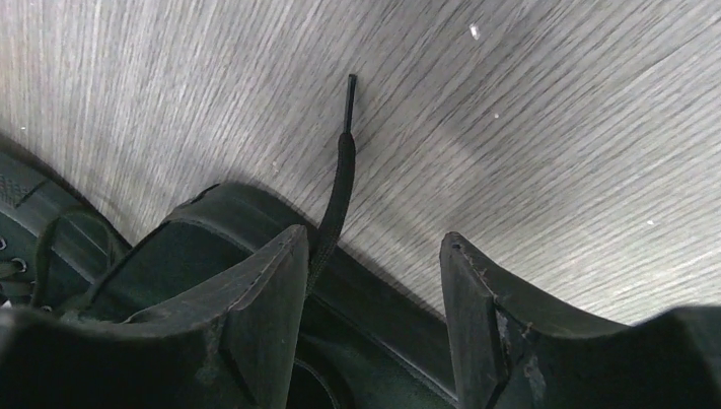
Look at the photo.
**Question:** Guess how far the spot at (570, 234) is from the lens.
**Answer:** It's 134 millimetres away.

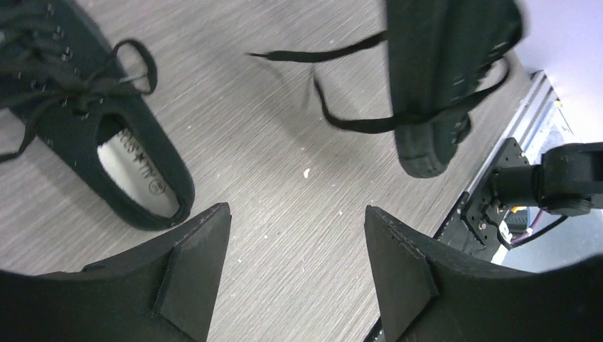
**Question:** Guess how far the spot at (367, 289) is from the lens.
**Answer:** It's 365 millimetres away.

